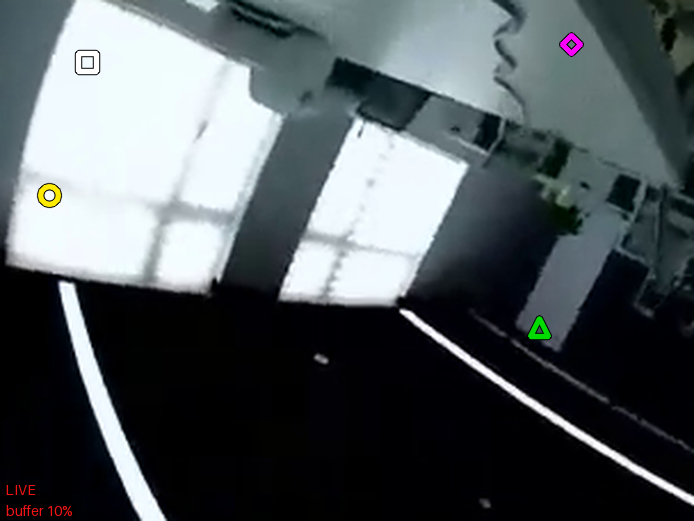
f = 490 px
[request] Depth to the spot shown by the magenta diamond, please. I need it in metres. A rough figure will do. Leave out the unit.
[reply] 0.4
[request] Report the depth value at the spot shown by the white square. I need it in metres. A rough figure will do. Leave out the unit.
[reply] 2.5
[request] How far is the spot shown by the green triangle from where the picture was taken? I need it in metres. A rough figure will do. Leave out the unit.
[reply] 5.6
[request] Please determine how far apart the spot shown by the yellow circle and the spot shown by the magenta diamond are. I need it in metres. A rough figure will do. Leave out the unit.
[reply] 3.2
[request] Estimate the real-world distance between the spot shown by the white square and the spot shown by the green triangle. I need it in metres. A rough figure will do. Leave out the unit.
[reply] 5.4
